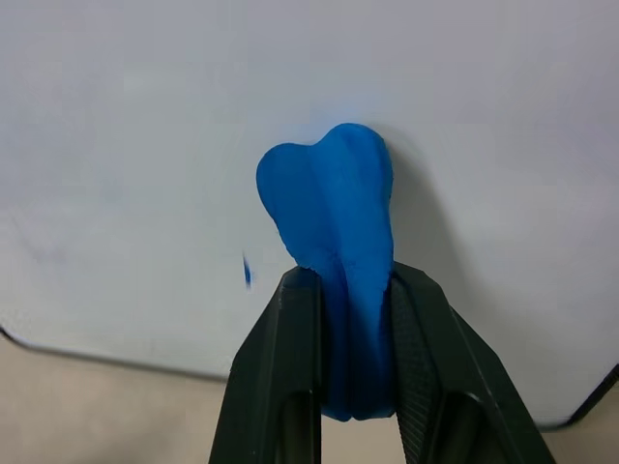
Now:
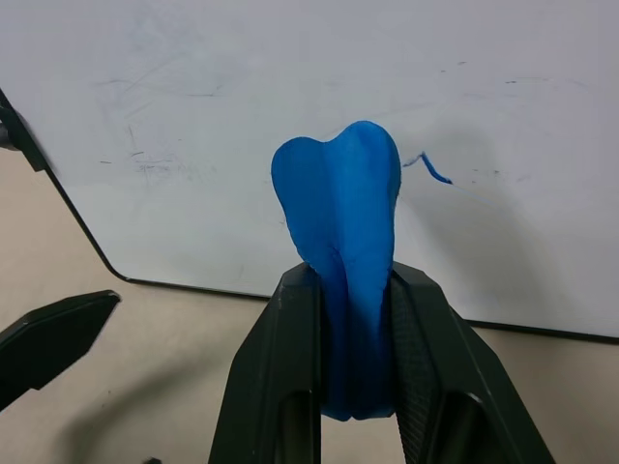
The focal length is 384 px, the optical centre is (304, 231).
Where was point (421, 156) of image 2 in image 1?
hidden
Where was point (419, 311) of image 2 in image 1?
on the gripper
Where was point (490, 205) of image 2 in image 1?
hidden
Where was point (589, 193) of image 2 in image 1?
hidden
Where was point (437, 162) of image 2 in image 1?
hidden
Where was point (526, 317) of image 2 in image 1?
hidden
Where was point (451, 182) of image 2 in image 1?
hidden
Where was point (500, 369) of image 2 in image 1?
on the gripper
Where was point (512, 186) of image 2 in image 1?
hidden
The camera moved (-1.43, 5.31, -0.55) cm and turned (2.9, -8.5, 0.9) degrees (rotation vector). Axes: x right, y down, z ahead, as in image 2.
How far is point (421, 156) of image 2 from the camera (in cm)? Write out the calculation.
Match in image 1: hidden, so can't triangulate
Depth ~ 12.7 cm
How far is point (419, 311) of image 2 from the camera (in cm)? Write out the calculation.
Match in image 1: it moves with the camera, so can't triangulate
Depth ~ 6.8 cm
